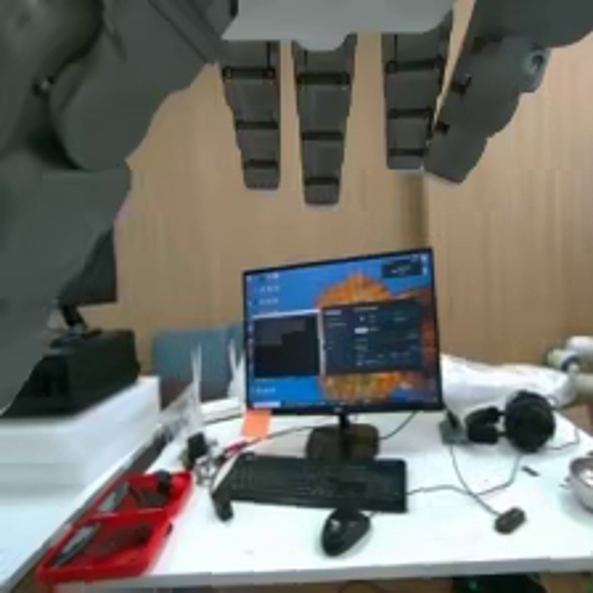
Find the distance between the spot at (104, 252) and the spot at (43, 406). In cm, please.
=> 36.3
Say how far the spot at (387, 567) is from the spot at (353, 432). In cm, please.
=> 43.3
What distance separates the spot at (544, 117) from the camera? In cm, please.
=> 236.6
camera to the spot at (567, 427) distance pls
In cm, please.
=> 98.5
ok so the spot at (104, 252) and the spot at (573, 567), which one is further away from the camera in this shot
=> spot at (104, 252)
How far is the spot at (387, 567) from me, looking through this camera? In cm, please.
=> 62.6
